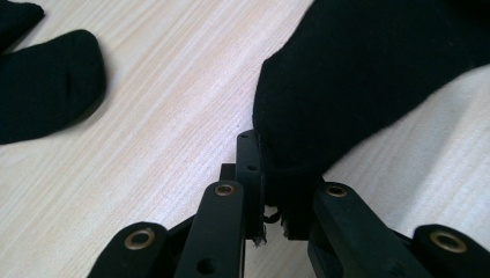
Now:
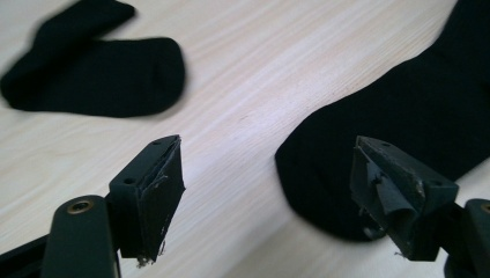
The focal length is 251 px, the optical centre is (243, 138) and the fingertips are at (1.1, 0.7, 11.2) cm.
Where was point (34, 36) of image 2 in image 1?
out of view
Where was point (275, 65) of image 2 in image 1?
[208, 27]
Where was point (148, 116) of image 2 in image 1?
[71, 127]
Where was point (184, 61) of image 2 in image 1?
[102, 53]
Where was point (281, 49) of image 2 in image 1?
[212, 8]
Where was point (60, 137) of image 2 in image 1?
out of view
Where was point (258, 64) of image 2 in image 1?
[188, 32]
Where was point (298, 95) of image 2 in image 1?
[241, 54]
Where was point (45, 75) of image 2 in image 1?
out of view
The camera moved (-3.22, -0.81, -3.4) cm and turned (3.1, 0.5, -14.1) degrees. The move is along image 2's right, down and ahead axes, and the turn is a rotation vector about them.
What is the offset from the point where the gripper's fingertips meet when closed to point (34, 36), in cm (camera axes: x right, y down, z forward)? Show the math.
Match in image 1: out of view, so can't triangulate
Estimated depth ≈ 23.6 cm
Right of the camera ≈ -19.9 cm
Down from the camera ≈ -9.7 cm
Offset = (right, down, depth) - fingertips = (-19.9, -9.7, 23.6) - (1.1, 0.7, 11.2) = (-21.0, -10.4, 12.4) cm
Between the fingers? no
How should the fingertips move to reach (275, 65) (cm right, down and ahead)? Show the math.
Match in image 1: (208, 27)
Lens distortion: small
Corrected for the turn = (208, 27) rotated by (-3.1, -0.5, 14.1) degrees = (232, 37)
Parallax in x = 232 - 275 = -43 px
Pixels from centre = 232 - 243 = -11 px
Depth = (focal length * move right - pixels from centre * move ahead) / parallax = (251 * (-3.22) - (-11) * (-3.4)) / (-43) = (-808.22 - 37.4) / (-43) = -845.62 / (-43) = 19.7 cm
Right of the camera = (x - centre x) * depth / focal length = (275 - 243) * 19.7 / 251 = 2.5 cm
Down from the camera = (y - centre y) * depth / focal length = (65 - 138) * 19.7 / 251 = -5.7 cm
Offset = (right, down, depth) - fingertips = (2.5, -5.7, 19.7) - (1.1, 0.7, 11.2) = (1.4, -6.4, 8.5) cm
Between the fingers? no
